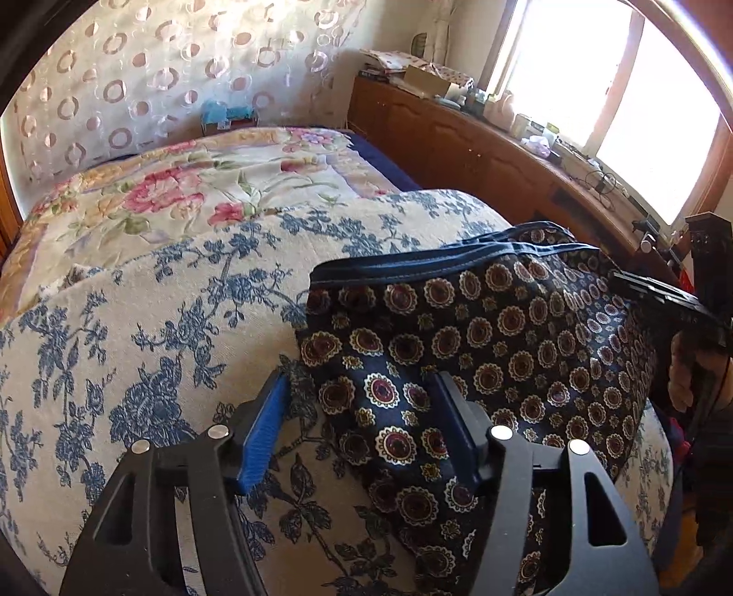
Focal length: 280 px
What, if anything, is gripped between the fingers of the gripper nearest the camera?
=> Nothing appears to be gripped, as the fingers are spread open.
Camera-to-blue-floral cream cloth at pixel (x=137, y=348) range, in cm?
=> 10.8 centimeters
Checking: how far is the blue-floral cream cloth at pixel (x=137, y=348) from point (x=347, y=486), in cm?
=> 11.9 centimeters
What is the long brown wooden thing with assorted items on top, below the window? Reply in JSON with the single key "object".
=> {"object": "cabinet"}
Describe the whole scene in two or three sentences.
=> A dark cloth with a repeating round medallion pattern lies on a bed covered with a cream and blue floral sheet, with a pink-flowered cover further back. At the right, a person's hand is by a black device near the cloth's far end. Behind the bed are a brown wooden cabinet with clutter on top and a bright window.
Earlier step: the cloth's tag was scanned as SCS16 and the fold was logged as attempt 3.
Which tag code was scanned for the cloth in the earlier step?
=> SCS16
